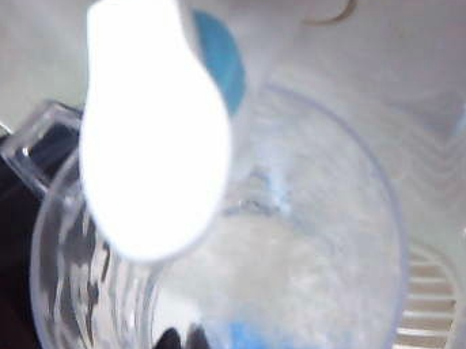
Is the gripper lined up with the blue tap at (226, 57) to within 1 cm? (Y/N)
N.
how much further does the gripper need to advance to be level with the blue tap
I need it in centimeters. Roughly is fine. Digits only.
4
Depth to the switch, please. I need it in centimeters. Roughly is fine. Digits only.
8
In the hand cam, gripper up or down to aim squarely at the switch?
up
